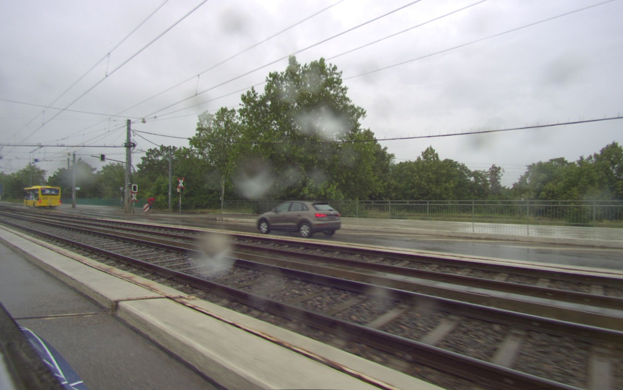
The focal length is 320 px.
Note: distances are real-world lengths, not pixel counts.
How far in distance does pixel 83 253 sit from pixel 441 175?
45.3 meters

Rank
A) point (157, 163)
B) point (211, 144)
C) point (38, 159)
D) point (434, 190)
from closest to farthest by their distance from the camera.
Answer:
1. point (38, 159)
2. point (434, 190)
3. point (211, 144)
4. point (157, 163)

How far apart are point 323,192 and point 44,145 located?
31.6 meters

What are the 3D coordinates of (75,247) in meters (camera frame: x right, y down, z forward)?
(-7.08, 1.60, 9.90)

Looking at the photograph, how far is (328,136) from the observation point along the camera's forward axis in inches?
1040

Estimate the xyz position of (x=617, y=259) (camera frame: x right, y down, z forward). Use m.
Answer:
(10.67, 2.18, 11.11)

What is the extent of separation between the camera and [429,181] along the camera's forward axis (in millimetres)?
45621

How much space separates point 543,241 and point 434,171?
36.5 metres

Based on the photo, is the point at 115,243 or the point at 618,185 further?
the point at 618,185

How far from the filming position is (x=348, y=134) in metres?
30.4

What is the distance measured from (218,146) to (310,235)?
1403 inches

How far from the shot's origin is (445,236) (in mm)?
14816

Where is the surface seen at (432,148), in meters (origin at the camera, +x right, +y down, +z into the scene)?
(18.13, -6.35, 46.82)

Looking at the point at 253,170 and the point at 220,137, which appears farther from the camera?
the point at 220,137

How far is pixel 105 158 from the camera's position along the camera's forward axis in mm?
33025

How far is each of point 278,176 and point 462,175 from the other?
176ft

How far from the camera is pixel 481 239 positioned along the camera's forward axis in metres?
13.8

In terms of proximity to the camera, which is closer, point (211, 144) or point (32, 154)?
point (32, 154)

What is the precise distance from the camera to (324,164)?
26590 mm

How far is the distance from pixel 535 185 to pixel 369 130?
83.6 ft

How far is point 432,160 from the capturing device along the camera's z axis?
4591 centimetres

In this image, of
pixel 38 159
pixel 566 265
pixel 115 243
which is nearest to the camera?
pixel 566 265

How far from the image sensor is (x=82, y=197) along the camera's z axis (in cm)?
7707
